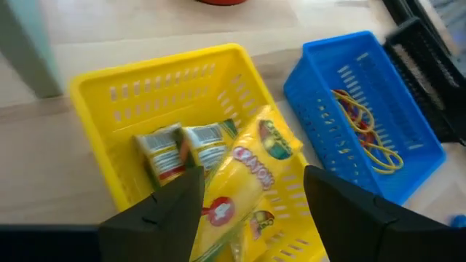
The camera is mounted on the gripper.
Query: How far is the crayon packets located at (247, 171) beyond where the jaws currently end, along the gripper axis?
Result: 0.5 inches
